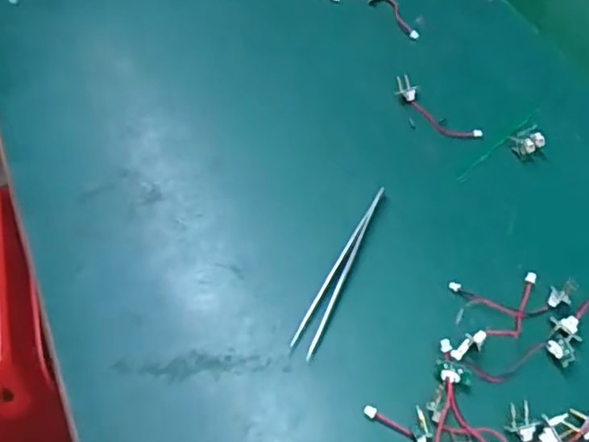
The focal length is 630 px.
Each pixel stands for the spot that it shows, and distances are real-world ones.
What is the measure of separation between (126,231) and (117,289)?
0.121ft

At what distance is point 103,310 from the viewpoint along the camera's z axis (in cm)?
31.8

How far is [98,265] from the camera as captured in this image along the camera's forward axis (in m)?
0.334

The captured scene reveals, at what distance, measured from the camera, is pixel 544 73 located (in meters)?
0.394

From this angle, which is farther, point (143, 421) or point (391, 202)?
point (391, 202)

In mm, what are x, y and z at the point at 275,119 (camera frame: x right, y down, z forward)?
(-12, -64, 400)

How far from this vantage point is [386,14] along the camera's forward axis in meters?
0.448

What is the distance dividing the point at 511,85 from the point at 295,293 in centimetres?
20.1

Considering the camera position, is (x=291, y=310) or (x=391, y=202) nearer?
(x=291, y=310)

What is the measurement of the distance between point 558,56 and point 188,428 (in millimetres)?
321

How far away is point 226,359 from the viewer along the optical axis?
296mm

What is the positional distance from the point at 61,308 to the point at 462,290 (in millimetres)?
200

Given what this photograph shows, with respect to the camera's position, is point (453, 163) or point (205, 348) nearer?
point (205, 348)

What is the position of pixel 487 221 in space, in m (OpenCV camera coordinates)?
(0.105, 0.000, 0.338)

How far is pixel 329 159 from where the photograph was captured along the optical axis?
1.221 ft

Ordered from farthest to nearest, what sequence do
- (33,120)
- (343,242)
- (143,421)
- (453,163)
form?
(33,120) > (453,163) > (343,242) > (143,421)

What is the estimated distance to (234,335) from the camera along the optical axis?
30.4 cm

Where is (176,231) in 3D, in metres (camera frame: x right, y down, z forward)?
(-0.064, 0.006, 0.346)

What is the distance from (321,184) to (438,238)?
0.075 metres

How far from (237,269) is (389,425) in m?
0.111

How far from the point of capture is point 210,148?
38.6cm

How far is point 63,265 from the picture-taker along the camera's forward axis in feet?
1.096

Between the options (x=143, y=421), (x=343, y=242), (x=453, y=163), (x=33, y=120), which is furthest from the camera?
(x=33, y=120)
